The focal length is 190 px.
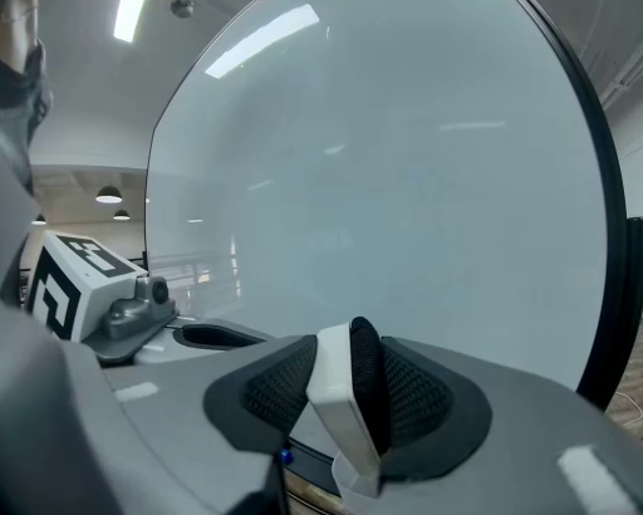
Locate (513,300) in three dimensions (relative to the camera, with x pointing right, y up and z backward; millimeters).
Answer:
(124, -32, -87)

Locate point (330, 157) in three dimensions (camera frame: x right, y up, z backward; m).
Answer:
(0.007, 0.087, -0.153)

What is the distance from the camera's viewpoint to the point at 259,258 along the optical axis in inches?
8.76

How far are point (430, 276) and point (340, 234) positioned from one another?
0.258 feet

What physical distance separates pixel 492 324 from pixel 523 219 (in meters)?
0.07

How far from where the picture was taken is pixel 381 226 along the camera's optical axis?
137 mm

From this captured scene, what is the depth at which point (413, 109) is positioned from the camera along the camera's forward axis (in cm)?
10.6

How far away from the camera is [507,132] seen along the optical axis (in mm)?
72

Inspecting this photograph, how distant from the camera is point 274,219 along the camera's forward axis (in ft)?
0.66

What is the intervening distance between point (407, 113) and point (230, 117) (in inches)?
10.23

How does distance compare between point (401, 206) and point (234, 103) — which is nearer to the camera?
point (401, 206)

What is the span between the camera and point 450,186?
0.339 ft

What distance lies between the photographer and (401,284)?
0.440ft

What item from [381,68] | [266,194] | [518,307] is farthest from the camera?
[266,194]

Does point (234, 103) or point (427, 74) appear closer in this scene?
point (427, 74)

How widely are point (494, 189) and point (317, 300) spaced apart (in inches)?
6.71

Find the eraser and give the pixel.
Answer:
[335, 416]

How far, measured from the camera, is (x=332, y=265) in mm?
167
